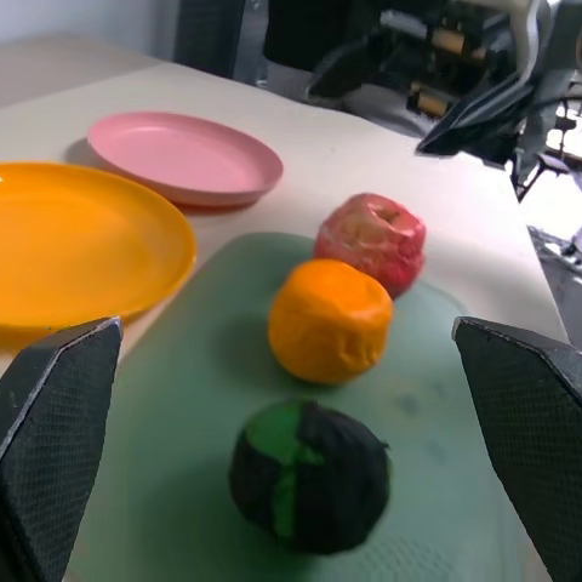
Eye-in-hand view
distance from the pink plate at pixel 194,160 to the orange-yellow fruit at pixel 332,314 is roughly 0.317 m
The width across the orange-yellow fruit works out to 0.065 m.
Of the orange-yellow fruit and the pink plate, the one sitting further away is the pink plate.
